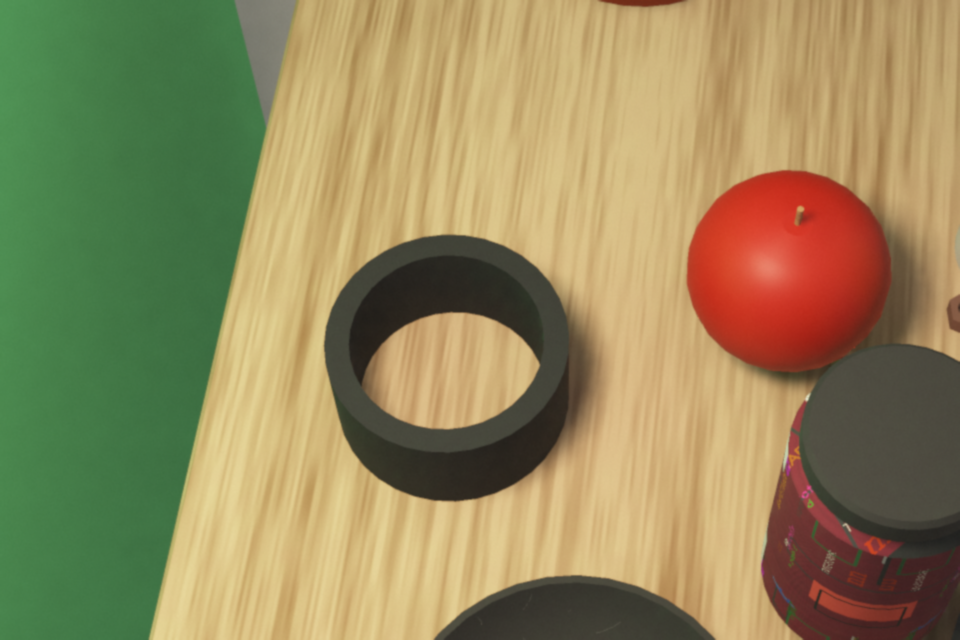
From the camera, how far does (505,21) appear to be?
0.87 meters

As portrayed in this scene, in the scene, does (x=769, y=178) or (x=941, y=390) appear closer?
(x=941, y=390)

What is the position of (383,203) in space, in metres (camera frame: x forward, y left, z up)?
(0.827, 0.042, 0.051)

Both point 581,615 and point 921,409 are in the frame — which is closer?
point 921,409

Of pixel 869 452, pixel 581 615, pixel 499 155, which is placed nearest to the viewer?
pixel 869 452

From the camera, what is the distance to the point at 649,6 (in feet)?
2.85

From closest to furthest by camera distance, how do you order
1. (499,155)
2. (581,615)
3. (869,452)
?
(869,452) → (581,615) → (499,155)

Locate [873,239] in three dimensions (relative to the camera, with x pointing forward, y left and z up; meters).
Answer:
(0.736, -0.152, 0.031)

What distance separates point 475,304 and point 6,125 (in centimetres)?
29.6

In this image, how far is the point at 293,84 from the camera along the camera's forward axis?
0.86 meters

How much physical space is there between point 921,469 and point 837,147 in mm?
247

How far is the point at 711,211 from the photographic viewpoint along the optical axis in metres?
0.75

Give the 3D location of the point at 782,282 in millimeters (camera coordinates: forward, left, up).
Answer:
(723, -115, 14)

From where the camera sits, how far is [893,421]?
626 millimetres

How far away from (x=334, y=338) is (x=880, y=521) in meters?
0.23

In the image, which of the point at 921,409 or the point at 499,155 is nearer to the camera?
the point at 921,409

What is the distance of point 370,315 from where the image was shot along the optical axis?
76.6 cm

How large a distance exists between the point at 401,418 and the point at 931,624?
0.735 ft

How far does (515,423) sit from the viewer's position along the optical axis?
0.72 metres

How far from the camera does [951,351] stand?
0.78 m

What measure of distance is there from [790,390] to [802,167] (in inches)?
4.26

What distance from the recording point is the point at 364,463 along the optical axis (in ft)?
2.51

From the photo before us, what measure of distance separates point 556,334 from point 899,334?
151mm
